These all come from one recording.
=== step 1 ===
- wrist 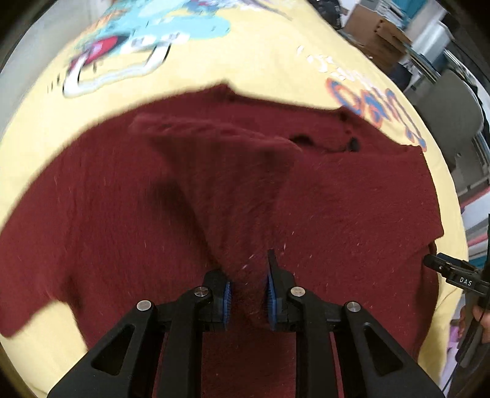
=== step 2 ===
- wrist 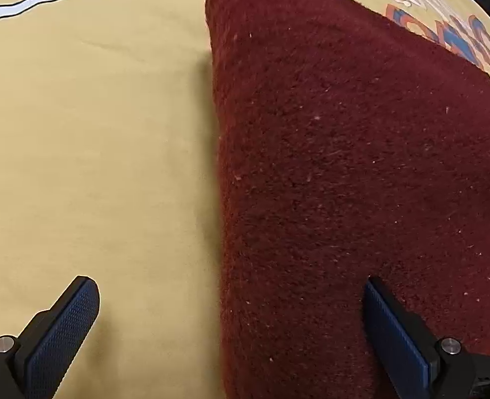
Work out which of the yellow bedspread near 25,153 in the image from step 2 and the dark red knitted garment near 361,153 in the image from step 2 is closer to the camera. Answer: the dark red knitted garment
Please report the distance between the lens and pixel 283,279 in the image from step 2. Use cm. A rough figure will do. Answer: 10 cm
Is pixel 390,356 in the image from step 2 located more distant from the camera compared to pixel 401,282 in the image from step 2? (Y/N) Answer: N
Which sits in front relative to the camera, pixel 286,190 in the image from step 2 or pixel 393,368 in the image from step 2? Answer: pixel 393,368 in the image from step 2
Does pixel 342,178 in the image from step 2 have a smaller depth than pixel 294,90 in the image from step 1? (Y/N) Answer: Y
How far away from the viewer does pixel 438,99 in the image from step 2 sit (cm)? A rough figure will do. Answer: 12 cm
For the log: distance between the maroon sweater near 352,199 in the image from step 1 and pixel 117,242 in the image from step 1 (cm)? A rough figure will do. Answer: 21 cm
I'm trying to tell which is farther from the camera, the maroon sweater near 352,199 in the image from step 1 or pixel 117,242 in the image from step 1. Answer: the maroon sweater near 352,199 in the image from step 1
